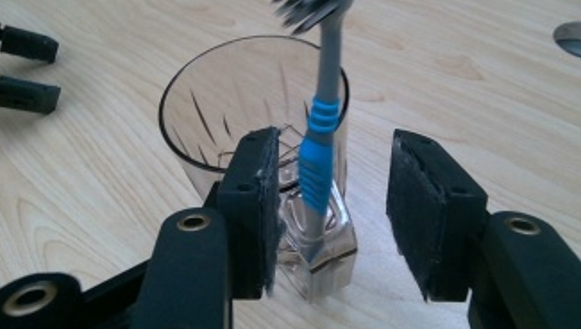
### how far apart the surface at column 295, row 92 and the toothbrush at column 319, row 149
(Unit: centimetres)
9.6 cm

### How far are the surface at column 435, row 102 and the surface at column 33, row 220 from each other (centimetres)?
28.2 cm

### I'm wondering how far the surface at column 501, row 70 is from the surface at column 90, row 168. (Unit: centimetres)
30.9 cm

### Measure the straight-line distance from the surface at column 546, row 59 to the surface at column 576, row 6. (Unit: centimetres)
8.3 cm

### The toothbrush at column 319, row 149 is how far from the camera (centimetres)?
10.8 cm

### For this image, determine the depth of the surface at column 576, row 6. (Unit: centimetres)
32.1 cm

